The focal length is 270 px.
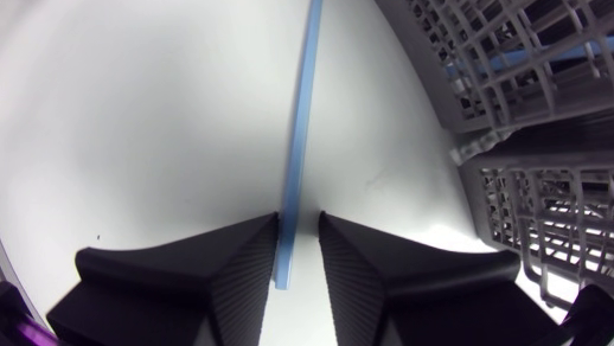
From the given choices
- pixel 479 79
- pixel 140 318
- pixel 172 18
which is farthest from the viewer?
pixel 172 18

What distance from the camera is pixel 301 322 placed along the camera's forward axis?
0.390ft

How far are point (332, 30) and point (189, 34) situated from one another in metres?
0.072

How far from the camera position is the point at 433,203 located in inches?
4.62

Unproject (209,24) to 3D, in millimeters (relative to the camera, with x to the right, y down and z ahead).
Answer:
(-49, -74, 114)

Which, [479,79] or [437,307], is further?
[479,79]

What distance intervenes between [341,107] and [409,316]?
0.094 m

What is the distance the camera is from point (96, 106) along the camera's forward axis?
11.5 cm

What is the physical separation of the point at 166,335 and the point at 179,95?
110 mm

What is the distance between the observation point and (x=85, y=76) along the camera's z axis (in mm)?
114

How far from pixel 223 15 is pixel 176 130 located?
0.062 metres

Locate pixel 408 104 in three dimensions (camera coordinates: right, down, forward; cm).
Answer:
(4.7, -3.1, 11.6)

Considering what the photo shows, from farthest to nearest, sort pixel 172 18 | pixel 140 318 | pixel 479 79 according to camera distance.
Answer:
pixel 172 18 > pixel 479 79 > pixel 140 318

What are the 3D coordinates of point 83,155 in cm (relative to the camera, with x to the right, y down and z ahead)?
(-12.8, -0.6, 11.6)

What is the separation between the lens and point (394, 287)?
40mm

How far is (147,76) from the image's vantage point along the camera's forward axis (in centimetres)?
11.5

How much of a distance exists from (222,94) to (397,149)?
8.4cm

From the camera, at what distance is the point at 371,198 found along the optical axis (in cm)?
11.7

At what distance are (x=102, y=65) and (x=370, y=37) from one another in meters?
0.150

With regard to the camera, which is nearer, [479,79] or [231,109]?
[479,79]

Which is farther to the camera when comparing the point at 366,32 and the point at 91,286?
the point at 366,32

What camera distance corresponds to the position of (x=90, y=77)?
11.4 cm

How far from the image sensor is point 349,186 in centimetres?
11.7
